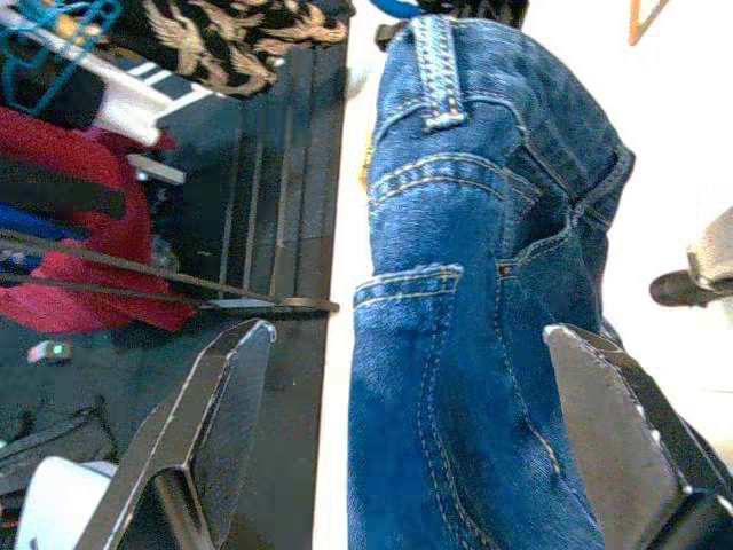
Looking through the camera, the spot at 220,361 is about 83 millimeters away.
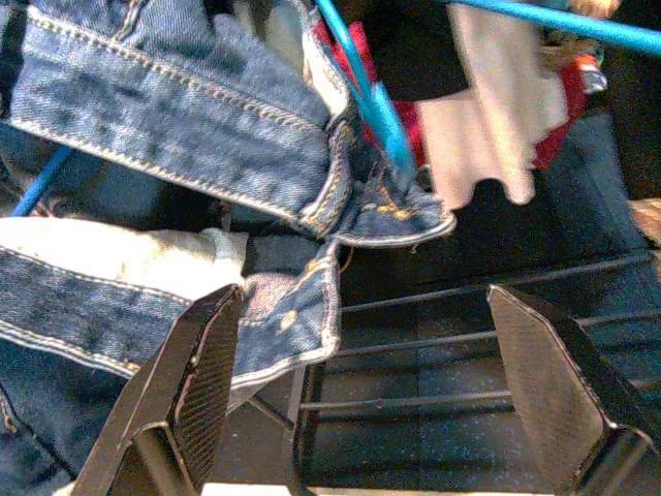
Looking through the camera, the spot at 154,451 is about 67 millimeters away.
